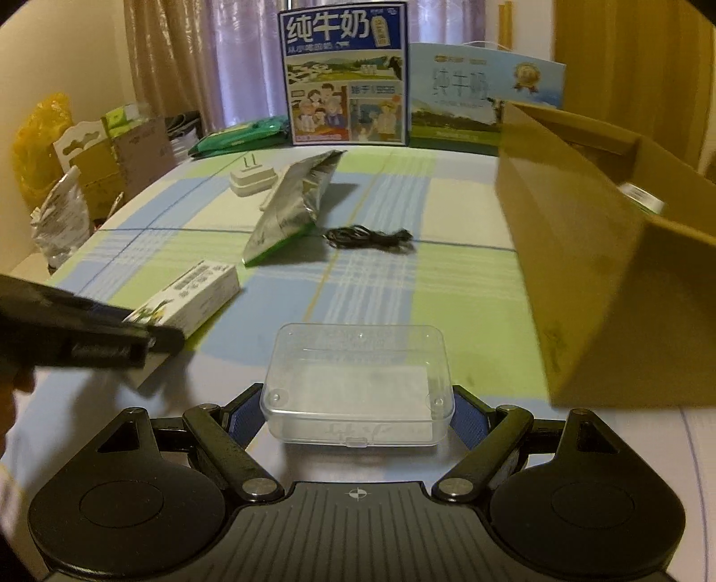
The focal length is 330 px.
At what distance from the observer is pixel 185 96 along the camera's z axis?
1343 mm

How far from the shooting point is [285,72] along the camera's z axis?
0.485 metres

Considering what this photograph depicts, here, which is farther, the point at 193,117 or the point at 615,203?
the point at 193,117

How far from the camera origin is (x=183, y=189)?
47.6 cm

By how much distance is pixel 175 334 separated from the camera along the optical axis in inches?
7.85

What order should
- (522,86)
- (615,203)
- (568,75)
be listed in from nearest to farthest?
1. (615,203)
2. (522,86)
3. (568,75)

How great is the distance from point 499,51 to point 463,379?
52.8cm

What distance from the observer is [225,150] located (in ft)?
1.937

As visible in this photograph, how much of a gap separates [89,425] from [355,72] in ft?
1.985

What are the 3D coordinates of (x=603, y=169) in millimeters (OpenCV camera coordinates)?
(336, -191, 333)

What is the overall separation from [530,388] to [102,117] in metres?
1.781

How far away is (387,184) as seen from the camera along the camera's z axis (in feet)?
1.400

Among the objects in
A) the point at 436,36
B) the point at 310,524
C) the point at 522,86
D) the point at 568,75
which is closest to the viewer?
the point at 310,524

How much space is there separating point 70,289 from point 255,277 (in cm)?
26.2

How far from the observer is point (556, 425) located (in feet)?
0.268

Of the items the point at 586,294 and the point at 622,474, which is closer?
the point at 622,474

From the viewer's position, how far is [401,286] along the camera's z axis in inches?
10.71

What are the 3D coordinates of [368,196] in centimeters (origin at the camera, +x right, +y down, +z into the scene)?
(1.6, -14.1, 40.0)

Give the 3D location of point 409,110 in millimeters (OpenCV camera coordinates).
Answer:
(93, -345, 503)

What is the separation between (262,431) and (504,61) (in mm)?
604

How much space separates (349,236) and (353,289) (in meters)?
0.072

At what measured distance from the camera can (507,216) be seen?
0.338 m
